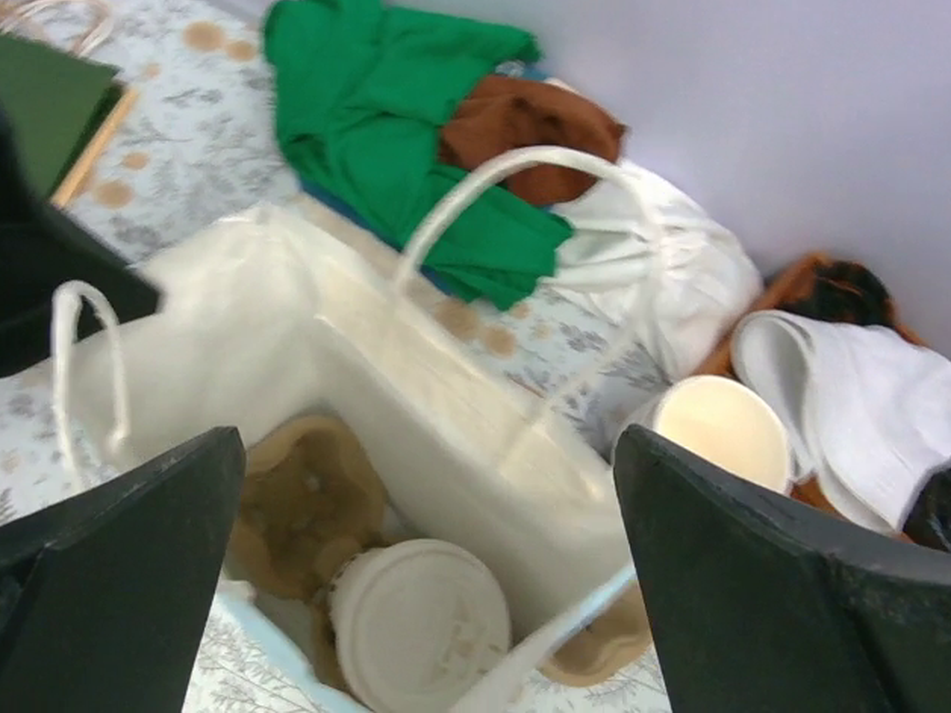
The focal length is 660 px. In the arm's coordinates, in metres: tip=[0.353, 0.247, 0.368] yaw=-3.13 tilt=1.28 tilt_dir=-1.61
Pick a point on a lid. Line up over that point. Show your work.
Lid: at (424, 625)
Spot straight below the gripper: (357, 574)
Gap right in the image ≈ 0.029 m
Gap up in the image ≈ -0.037 m
Image right, in the arm's axes = (cos(yaw), sin(yaw)) = (cos(-3.13), sin(-3.13)) = (-1.000, -0.012)
Image up, in the arm's axes = (-sin(yaw), cos(yaw)) = (0.012, -1.000)
Move = gap right × image right + gap up × image up = 0.029 × (-1.000, -0.012) + (-0.037) × (0.012, -1.000) = (-0.029, 0.037) m
New position = tip + move = (0.353, 0.247) + (-0.029, 0.037) = (0.324, 0.284) m
Length of the move = √((-0.029)² + 0.037²) = 0.047 m
Lined up before moving (within 0.02 m)? 0.047 ≥ 0.02, so no
